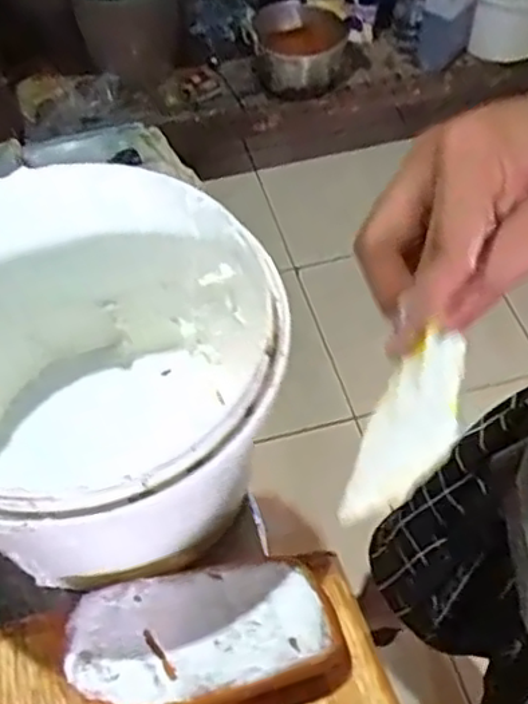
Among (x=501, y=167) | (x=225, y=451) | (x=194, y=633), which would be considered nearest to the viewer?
(x=501, y=167)

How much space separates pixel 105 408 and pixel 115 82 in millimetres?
1267

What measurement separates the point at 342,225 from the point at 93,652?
4.645 ft

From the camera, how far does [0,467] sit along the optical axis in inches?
20.74

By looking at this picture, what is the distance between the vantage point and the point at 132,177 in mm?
468

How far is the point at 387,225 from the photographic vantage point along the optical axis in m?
0.330

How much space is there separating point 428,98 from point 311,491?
94.3cm

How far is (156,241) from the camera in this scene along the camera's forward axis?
19.53 inches

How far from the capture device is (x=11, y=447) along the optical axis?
0.534 m

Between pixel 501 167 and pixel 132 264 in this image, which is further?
pixel 132 264

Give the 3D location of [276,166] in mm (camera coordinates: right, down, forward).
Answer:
(27, -433, 1857)

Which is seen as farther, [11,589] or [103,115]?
[103,115]

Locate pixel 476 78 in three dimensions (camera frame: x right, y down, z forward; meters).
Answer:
(0.470, -0.609, 1.812)

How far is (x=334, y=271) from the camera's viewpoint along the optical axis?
170.9 centimetres

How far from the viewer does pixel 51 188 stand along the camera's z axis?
0.467 metres

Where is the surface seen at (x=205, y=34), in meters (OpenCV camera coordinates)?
(-0.134, -0.716, 1.794)

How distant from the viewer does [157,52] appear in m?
1.745

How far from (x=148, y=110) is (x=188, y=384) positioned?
1.287 metres

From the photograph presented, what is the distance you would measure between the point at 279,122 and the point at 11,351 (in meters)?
1.328

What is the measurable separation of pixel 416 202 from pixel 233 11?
64.65 inches

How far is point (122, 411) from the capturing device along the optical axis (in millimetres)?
571

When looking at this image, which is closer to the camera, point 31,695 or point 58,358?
point 31,695

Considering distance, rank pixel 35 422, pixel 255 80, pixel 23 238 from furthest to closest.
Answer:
pixel 255 80, pixel 35 422, pixel 23 238
